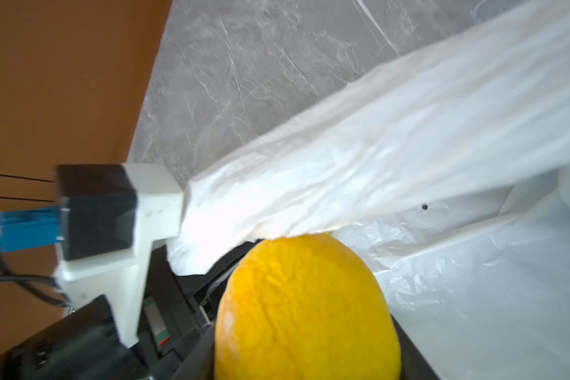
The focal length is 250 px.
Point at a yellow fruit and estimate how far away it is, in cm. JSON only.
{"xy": [308, 349], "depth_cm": 6.3}
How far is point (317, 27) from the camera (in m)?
0.366
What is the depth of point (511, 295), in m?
0.231
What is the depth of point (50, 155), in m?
0.456
